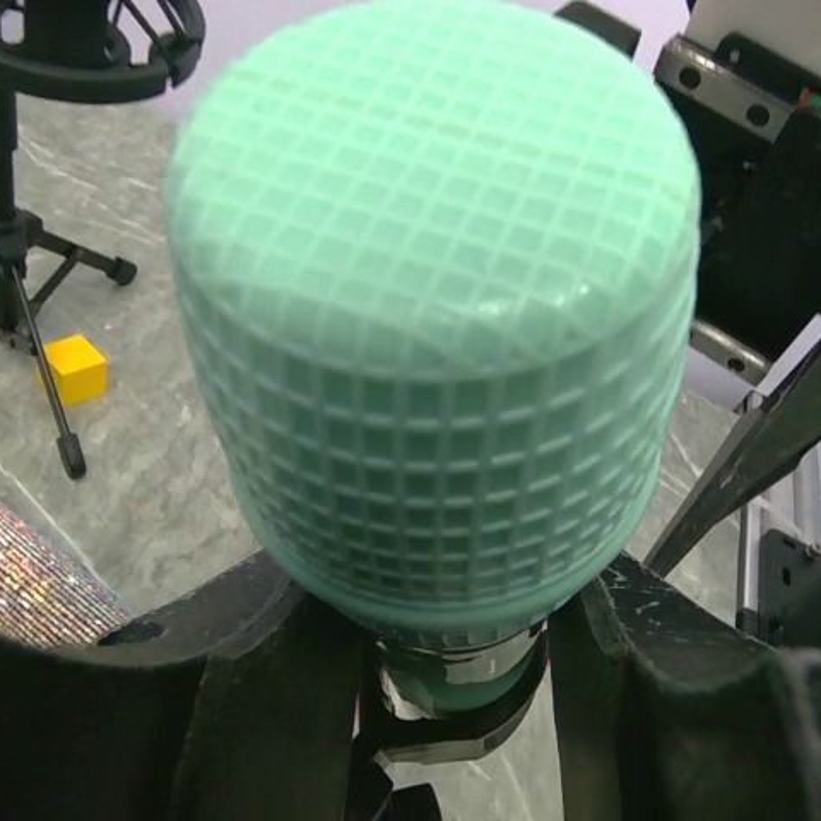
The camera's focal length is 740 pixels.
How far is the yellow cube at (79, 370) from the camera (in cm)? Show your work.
True span ≈ 3.4 cm
Edge pixels: (70, 338), (88, 399)
Span in pixels = √((88 - 70)² + (399 - 338)²) = 64 px
Distance = focal length · true span / span in pixels = 740 · 3.4 / 64 = 39.3 cm
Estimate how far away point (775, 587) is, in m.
0.493
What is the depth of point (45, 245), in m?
0.396
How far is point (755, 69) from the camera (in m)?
0.186
